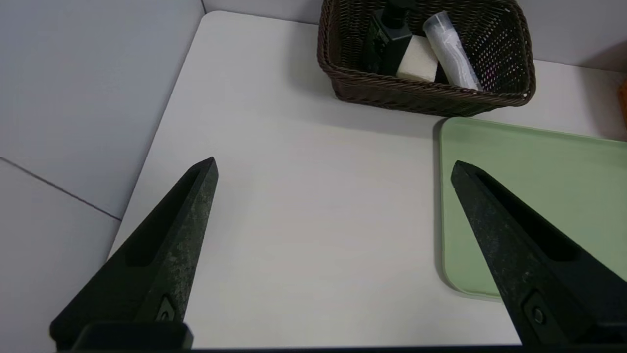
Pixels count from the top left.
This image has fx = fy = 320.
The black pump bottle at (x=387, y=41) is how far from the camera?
42.3 cm.
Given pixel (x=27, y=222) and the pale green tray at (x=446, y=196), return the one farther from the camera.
The pale green tray at (x=446, y=196).
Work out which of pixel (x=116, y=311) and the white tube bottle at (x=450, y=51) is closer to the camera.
Pixel (x=116, y=311).
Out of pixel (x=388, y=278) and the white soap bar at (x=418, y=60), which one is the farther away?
The white soap bar at (x=418, y=60).
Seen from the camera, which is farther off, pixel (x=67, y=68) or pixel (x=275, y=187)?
Pixel (x=275, y=187).
